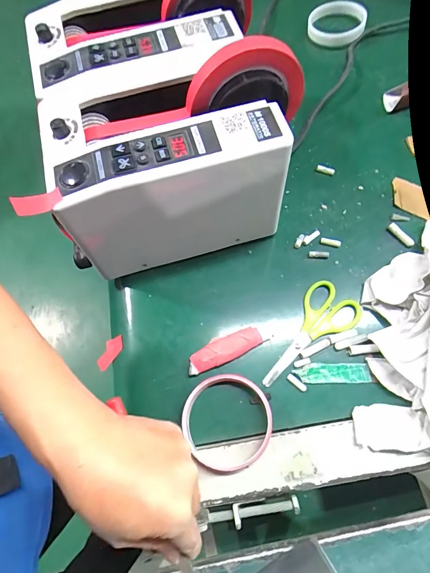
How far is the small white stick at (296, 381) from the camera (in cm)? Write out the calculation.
Edge pixels: (287, 375), (306, 390)
Physical size ~ 2.4 cm
Size in pixels = sqrt((306 - 287)**2 + (390 - 375)**2) = 24 px
Focal length ~ 350 px
Distance from the camera = focal length * physical size / size in pixels = 350 * 2.4 / 24 = 35.0 cm
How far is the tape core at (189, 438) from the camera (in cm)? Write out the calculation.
Edge pixels: (226, 374), (226, 474)
Physical size ~ 9.6 cm
Size in pixels = 474 - 374 = 100 px
Distance from the camera = focal length * physical size / size in pixels = 350 * 9.6 / 100 = 33.6 cm
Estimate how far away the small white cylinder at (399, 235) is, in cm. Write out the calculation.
Edge pixels: (389, 224), (412, 246)
Physical size ~ 3.8 cm
Size in pixels = sqrt((412 - 389)**2 + (246 - 224)**2) = 32 px
Distance from the camera = focal length * physical size / size in pixels = 350 * 3.8 / 32 = 41.6 cm
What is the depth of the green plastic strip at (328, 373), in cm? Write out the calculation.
Edge pixels: (293, 373), (370, 372)
Physical size ~ 7.8 cm
Size in pixels = sqrt((370 - 293)**2 + (373 - 372)**2) = 77 px
Distance from the camera = focal length * physical size / size in pixels = 350 * 7.8 / 77 = 35.5 cm
